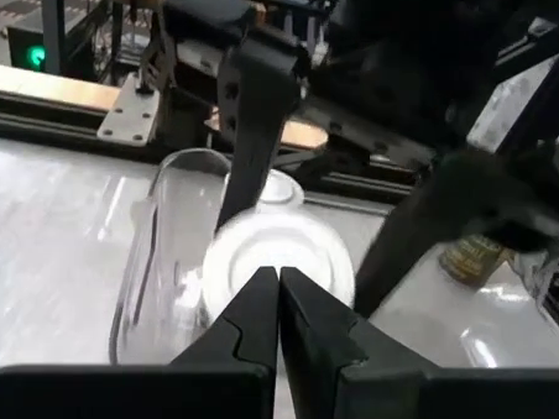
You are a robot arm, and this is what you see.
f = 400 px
Is point (x=71, y=94) more in the foreground than point (x=550, y=80)? Write 1 for yes and 0 for no.
0
Point (x=367, y=204) further away than point (x=196, y=325)? Write 1 for yes and 0 for no.
1
Does point (x=405, y=130) fall at a range of less than 300 millimeters from the camera? Write 1 for yes and 0 for no.
1
From the camera's viewpoint, is point (x=204, y=341) closer in than point (x=412, y=296)? Write 1 for yes and 0 for no.
1
need distance point (x=405, y=130) to point (x=412, y=296)
230 millimeters
